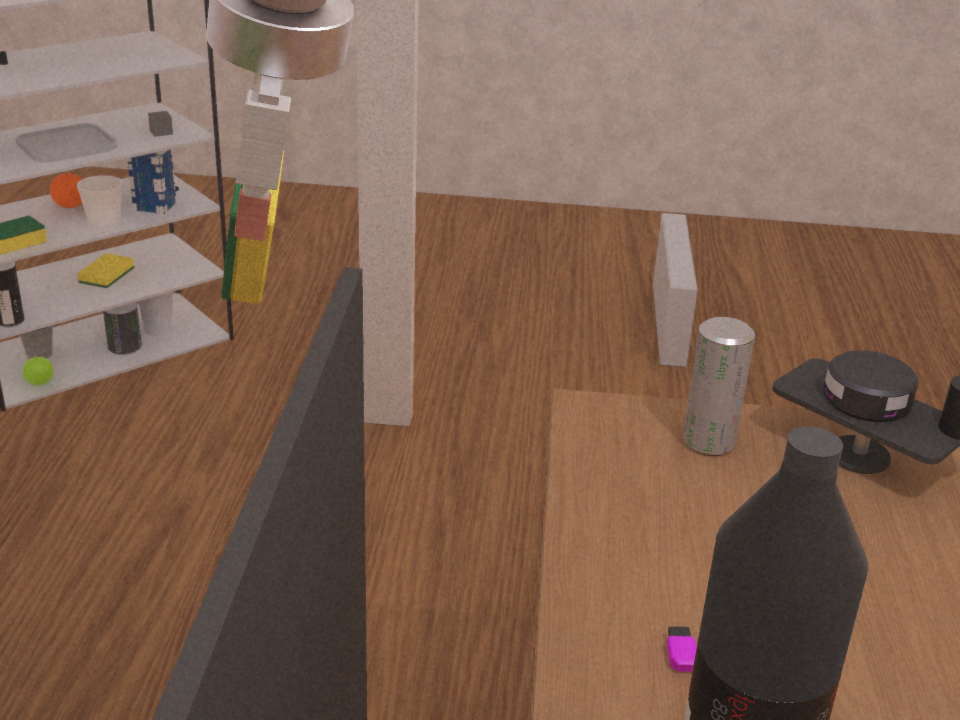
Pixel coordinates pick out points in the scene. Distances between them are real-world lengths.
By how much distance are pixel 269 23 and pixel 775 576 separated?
0.421 m

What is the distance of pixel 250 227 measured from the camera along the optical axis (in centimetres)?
74.5

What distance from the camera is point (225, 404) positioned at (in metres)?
2.531

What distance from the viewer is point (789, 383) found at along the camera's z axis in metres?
1.206

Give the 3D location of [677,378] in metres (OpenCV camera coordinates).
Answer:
(0.444, 0.042, 2.699)

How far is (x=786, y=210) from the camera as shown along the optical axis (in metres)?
3.484

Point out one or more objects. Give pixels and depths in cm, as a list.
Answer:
- bottle (781,594): 67.0 cm

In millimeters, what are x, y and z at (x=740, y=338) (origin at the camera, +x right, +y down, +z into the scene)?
(246, -20, 1135)

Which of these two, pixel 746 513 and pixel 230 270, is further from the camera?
pixel 230 270

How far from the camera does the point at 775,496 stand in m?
0.677

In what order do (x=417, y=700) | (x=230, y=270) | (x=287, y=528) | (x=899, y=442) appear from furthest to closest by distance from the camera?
(x=417, y=700) → (x=899, y=442) → (x=287, y=528) → (x=230, y=270)

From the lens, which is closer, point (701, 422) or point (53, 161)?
point (701, 422)

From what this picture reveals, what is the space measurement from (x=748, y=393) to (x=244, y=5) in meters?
2.118

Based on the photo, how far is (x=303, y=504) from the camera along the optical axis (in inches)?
40.84

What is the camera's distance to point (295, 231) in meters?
3.301

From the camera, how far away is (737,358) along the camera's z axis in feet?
3.741

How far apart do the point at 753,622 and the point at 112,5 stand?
10.420ft

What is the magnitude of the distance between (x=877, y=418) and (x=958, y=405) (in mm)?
73
